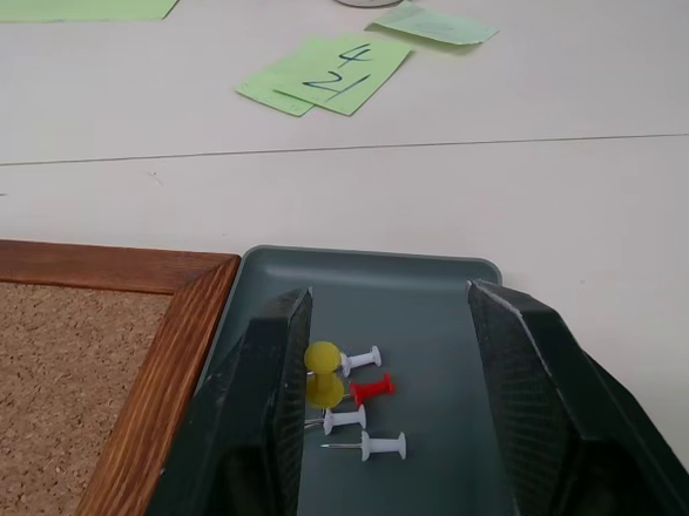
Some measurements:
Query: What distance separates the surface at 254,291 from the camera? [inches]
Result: 7 inches
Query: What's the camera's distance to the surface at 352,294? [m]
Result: 0.17 meters
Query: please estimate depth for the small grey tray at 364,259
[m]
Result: 0.18 meters
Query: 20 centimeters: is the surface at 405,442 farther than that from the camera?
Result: No
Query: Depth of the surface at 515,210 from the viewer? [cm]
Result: 20 centimeters
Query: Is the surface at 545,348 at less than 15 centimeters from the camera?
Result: Yes
